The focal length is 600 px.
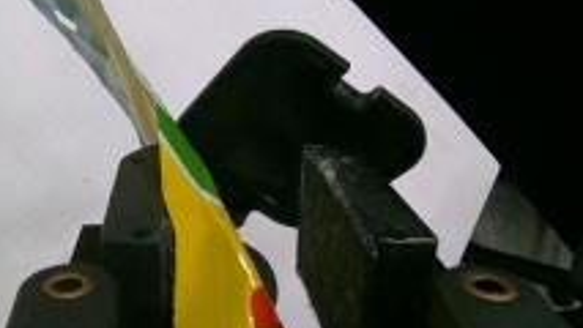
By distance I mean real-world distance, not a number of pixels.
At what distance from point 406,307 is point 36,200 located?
0.784 feet

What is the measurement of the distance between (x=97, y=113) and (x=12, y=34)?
63mm

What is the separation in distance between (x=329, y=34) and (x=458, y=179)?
5.87 inches

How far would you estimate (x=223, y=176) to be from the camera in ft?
0.764

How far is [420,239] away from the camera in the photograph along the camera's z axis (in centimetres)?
8.1

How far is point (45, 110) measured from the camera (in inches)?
11.73

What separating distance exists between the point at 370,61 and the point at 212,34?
0.144 meters

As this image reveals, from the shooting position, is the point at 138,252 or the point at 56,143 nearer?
the point at 138,252

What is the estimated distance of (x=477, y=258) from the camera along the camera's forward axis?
1474 mm

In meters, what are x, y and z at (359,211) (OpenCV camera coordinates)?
(0.009, 0.007, 0.087)

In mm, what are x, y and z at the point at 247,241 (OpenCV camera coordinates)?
(-26, 45, 346)

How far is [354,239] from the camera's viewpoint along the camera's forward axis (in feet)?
0.279

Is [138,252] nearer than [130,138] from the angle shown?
Yes

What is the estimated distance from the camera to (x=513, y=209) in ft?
5.328

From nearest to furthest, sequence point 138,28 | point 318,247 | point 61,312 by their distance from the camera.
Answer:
1. point 61,312
2. point 318,247
3. point 138,28

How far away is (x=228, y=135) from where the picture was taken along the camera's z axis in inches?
8.60

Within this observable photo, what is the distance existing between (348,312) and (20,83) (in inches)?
10.43

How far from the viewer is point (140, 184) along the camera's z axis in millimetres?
94

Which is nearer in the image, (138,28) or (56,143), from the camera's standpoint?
(56,143)

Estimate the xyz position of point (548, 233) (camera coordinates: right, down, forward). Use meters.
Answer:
(0.645, 0.182, 1.657)

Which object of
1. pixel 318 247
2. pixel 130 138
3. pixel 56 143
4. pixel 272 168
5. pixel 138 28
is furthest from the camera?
pixel 138 28

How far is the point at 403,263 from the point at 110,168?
25.4 cm

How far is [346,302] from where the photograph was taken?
3.46 inches
